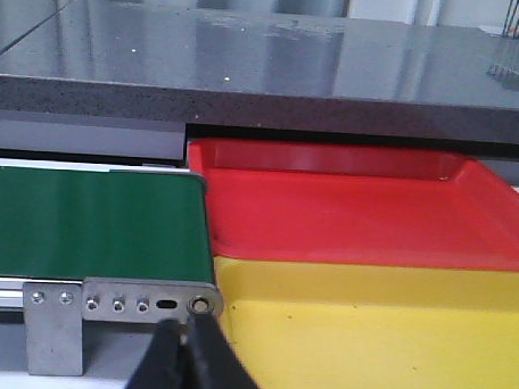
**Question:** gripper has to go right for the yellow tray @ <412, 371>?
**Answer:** Yep

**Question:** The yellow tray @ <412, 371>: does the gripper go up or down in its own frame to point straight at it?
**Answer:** Down.

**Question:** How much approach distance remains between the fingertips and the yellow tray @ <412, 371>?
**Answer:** 8.2 in forward.

